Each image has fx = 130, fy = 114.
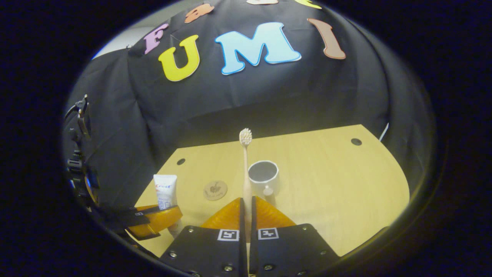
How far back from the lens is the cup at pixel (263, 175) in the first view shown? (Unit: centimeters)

~35.3cm.

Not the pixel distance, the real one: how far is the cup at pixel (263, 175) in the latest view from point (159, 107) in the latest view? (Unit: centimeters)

~81.4cm.

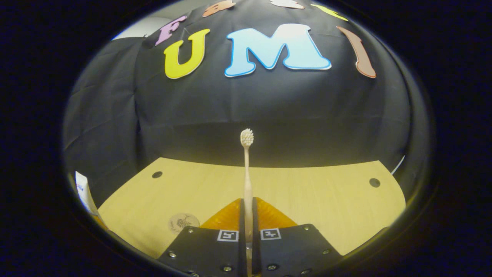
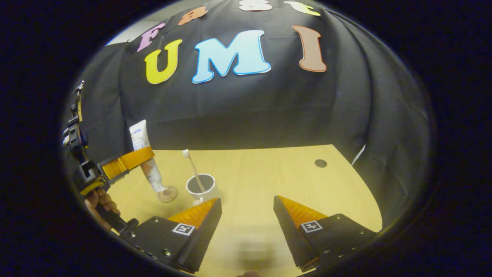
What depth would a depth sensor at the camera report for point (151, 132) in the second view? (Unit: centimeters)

~59.1cm.

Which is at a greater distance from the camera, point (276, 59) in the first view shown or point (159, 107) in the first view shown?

Point (159, 107) in the first view shown.

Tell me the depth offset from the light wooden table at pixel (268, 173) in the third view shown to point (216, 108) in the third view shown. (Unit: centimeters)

~9.1cm.

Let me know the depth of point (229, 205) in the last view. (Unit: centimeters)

~31.9cm.

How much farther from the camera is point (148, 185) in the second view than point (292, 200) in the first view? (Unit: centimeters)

6.6cm.

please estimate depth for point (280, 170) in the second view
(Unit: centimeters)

~42.7cm.

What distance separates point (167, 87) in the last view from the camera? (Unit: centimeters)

~51.0cm.

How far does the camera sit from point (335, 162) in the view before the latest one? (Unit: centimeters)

~39.0cm.

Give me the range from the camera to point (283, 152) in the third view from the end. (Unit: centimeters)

~48.8cm.

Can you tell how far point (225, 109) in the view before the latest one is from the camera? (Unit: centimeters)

~42.8cm.

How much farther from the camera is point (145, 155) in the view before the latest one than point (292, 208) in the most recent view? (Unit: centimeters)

57.5cm.

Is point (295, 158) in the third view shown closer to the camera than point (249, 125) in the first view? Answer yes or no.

Yes.

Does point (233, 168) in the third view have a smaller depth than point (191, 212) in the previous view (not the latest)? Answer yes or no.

No.

